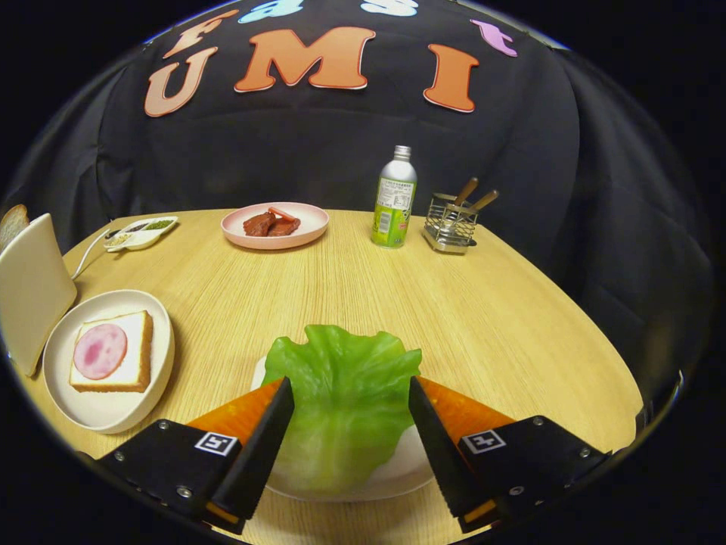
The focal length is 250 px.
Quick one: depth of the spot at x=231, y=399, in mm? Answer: 150 mm
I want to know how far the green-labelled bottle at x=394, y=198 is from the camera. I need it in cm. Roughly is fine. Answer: 38 cm
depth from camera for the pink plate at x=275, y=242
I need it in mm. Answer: 368 mm
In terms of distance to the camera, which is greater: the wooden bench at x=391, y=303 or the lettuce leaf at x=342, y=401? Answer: the wooden bench
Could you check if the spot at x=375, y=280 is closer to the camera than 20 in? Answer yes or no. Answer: yes
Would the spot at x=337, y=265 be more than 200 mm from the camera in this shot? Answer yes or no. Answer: yes
